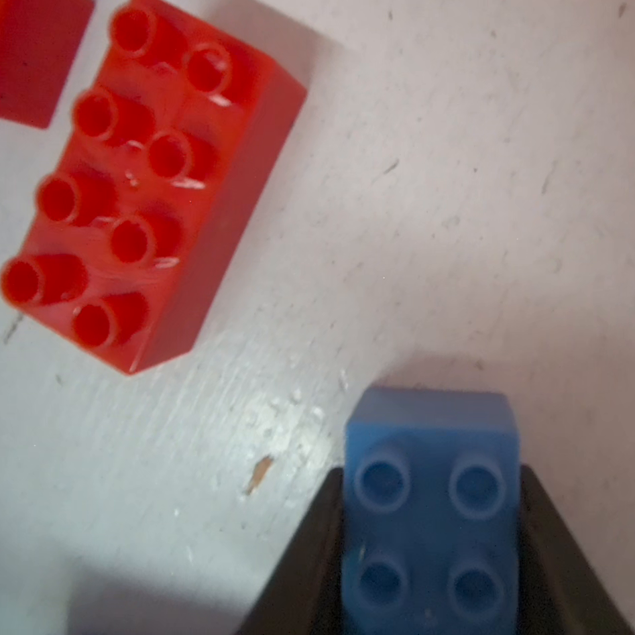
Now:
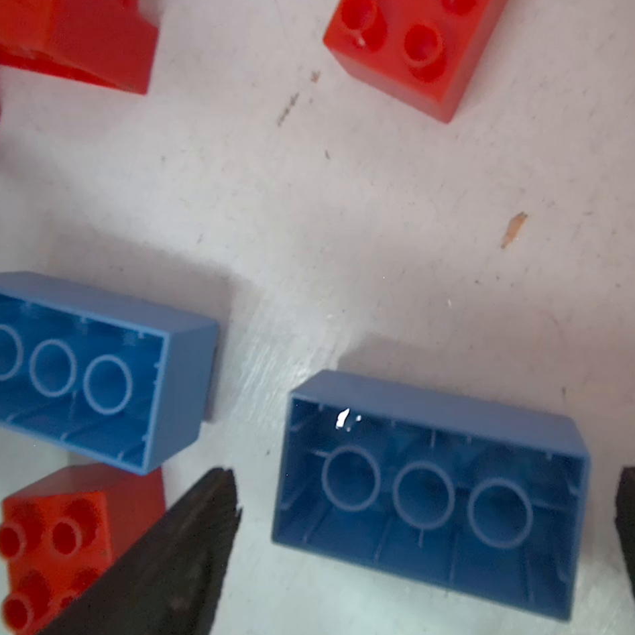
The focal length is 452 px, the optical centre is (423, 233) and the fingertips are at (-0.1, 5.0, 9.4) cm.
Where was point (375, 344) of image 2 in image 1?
[115, 595]
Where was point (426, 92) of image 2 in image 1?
[112, 360]
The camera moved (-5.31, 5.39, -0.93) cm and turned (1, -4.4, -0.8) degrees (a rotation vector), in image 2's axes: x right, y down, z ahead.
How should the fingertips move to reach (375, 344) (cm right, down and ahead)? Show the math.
Match in image 1: (115, 595)
Lens distortion: small
With the camera's turn undone = (115, 595) rotated by (-1, 4.4, 0.8) degrees = (155, 586)
Shift in y = 586 - 344 = 242 px
Pixels from centre = 586 - 233 = 353 px
Depth = (focal length * move down - pixels from centre * move ahead) / shift = (452 * 5.39 - 353 * (-0.93)) / 242 = (2436.28 - (-328.29)) / 242 = 2764.57 / 242 = 11.4 cm
Right of the camera: about -1.2 cm
Down from the camera: about 2.6 cm
Offset = (right, down, depth) - fingertips = (-1.2, 2.6, 11.4) - (-0.1, 5.0, 9.4) = (-1.1, -2.4, 2.0) cm
Between the fingers? no
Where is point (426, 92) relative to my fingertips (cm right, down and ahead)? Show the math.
Match in image 1: (112, 360)
Lens distortion: small
With the camera's turn undone = (112, 360) rotated by (-1, 4.4, 0.8) degrees = (158, 358)
Shift in x = 158 - 426 = -268 px
Pixels from centre = 158 - 423 = -265 px
Depth = (focal length * move right - pixels from centre * move ahead) / shift = (452 * (-5.31) - (-265) * (-0.93)) / (-268) = (-2400.12 - 246.45) / (-268) = -2646.57 / (-268) = 9.9 cm
Right of the camera: about 0.1 cm
Down from the camera: about -2.9 cm
Offset = (right, down, depth) - fingertips = (0.1, -2.9, 9.9) - (-0.1, 5.0, 9.4) = (0.2, -7.9, 0.5) cm
Between the fingers? no
